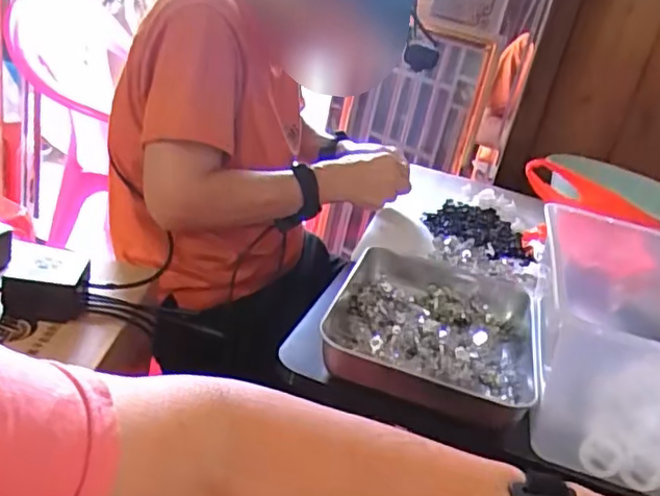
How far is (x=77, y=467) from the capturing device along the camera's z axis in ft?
0.855

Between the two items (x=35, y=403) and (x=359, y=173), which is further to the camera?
(x=359, y=173)

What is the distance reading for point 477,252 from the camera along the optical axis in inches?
34.11

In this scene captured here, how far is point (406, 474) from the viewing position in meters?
0.339

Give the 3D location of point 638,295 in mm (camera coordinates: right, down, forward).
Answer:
(364, 56, 744)

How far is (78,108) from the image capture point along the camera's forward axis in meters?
1.630

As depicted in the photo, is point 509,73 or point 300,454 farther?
point 509,73

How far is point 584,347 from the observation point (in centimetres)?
68.4

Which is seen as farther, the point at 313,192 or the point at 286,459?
the point at 313,192

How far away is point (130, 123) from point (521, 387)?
0.579 metres

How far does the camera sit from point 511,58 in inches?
52.72

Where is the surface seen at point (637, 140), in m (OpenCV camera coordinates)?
(0.601, -0.210, 1.231)

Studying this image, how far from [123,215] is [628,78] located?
3.109 ft

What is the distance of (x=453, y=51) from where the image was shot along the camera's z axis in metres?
1.289

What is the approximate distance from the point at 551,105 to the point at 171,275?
2.759 ft

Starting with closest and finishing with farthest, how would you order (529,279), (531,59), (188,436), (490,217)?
(188,436) → (529,279) → (490,217) → (531,59)

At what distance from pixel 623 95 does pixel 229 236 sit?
82.6 cm

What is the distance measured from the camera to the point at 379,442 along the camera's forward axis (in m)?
0.352

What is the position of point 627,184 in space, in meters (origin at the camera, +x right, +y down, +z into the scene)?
(0.537, -0.114, 1.140)

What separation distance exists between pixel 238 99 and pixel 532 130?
2.295 feet

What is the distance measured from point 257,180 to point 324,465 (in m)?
0.529

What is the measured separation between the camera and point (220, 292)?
36.02 inches

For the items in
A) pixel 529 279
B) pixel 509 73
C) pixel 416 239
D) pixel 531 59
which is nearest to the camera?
pixel 529 279
